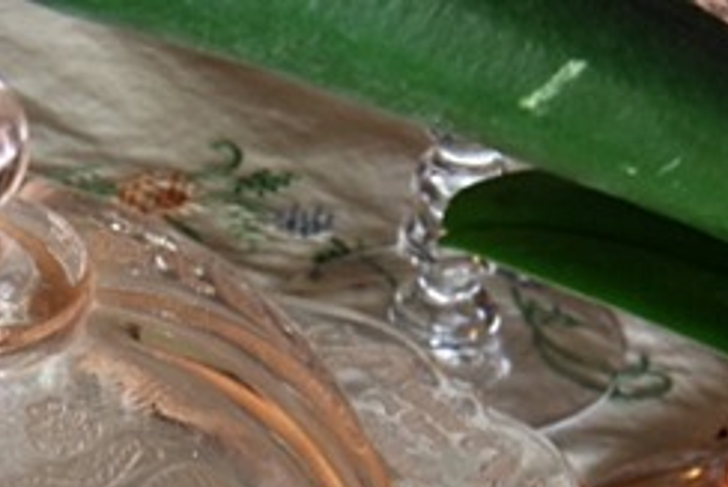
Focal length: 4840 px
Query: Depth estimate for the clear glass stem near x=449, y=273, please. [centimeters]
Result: 91.2
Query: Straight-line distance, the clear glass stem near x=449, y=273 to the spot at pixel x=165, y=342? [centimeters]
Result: 19.0
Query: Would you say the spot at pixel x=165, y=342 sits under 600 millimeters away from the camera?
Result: no
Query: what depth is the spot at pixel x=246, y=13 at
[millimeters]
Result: 564
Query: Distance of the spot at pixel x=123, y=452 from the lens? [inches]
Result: 28.1
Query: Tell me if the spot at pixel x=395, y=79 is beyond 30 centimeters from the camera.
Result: yes
